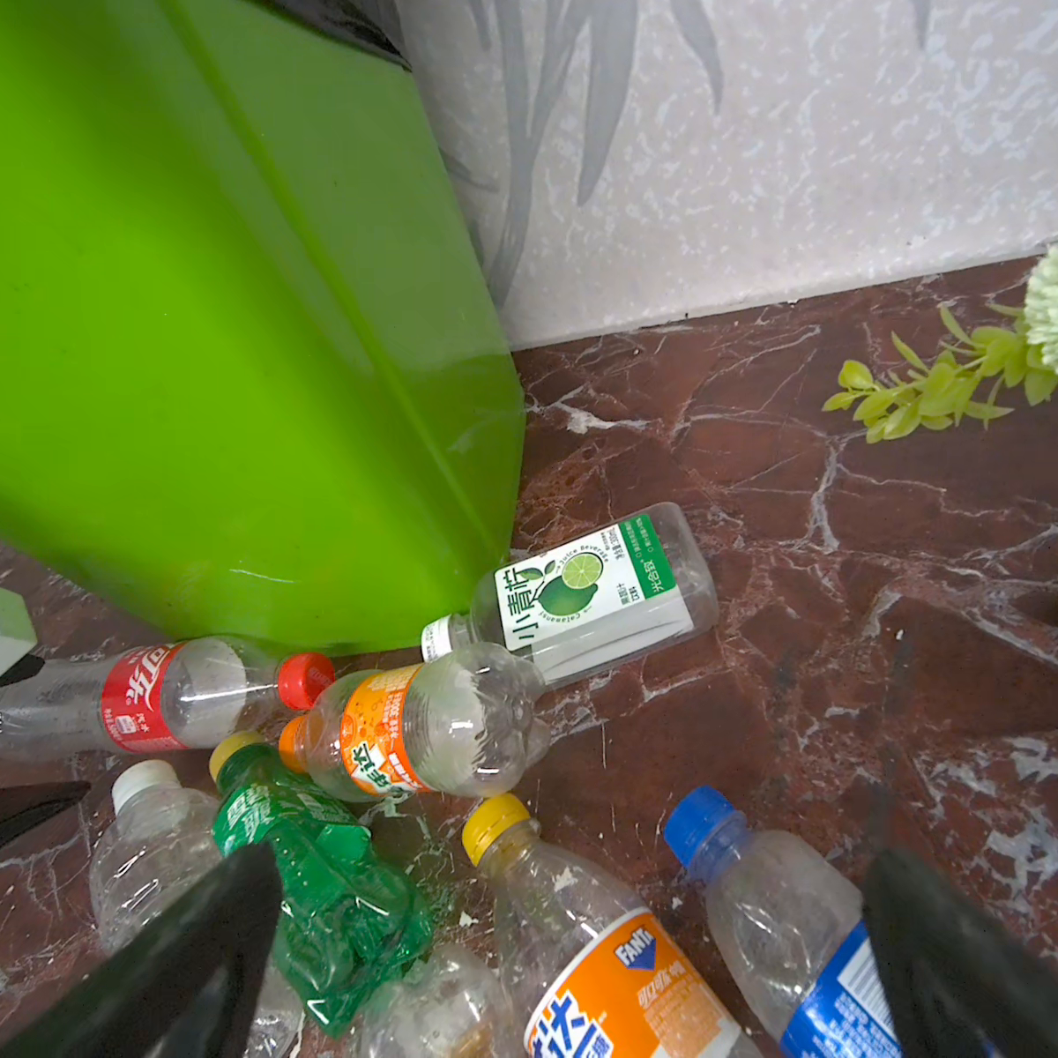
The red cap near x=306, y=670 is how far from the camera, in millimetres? roughly 339mm
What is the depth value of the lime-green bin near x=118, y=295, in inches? roughly 7.7in
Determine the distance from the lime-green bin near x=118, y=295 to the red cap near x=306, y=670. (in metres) roughly 0.204m
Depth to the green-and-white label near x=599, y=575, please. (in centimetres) roughly 31.8cm
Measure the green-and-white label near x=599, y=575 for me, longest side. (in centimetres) roughly 9.2cm
